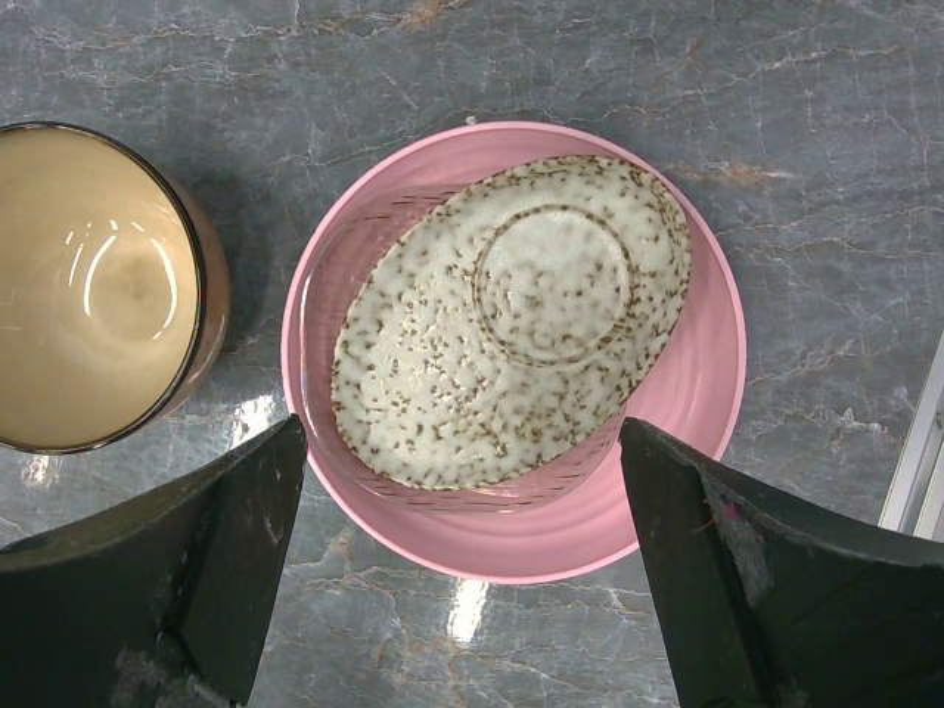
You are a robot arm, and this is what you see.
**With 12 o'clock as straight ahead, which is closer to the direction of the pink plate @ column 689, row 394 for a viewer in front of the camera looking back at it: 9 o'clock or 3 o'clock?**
9 o'clock

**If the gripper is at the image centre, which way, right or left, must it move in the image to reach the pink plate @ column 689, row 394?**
right

